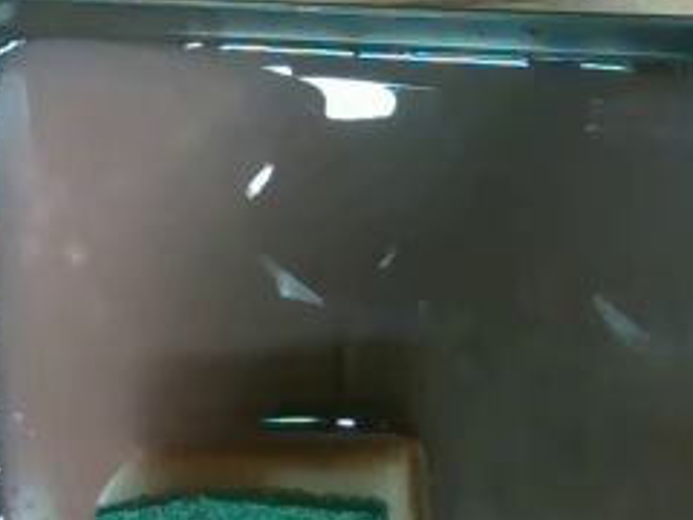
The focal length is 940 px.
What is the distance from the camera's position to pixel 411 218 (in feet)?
0.55

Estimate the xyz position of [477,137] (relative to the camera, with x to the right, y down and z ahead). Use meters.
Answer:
(0.022, -0.021, 0.164)

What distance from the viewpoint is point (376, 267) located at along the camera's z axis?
0.564 ft

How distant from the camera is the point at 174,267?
17.8 cm

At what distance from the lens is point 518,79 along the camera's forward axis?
0.16 meters

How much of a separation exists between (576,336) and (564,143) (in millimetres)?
34

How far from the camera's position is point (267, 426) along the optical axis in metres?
0.18

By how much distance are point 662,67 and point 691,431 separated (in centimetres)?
6.4

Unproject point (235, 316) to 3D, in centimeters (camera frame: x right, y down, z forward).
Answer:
(-2.2, 1.1, 17.9)

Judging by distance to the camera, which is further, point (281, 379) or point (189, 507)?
point (281, 379)

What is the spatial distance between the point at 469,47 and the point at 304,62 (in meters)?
0.03

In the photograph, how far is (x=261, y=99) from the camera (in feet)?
0.55

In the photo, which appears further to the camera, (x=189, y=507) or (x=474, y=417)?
(x=474, y=417)

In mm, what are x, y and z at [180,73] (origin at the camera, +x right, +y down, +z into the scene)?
(-30, -33, 168)

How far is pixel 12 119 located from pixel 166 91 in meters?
0.03

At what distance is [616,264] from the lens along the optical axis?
16.6 cm

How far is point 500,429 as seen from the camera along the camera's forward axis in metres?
0.18

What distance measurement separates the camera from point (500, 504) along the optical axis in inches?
7.10

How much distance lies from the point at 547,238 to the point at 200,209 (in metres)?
0.06

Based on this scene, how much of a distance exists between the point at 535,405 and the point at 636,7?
0.232 ft
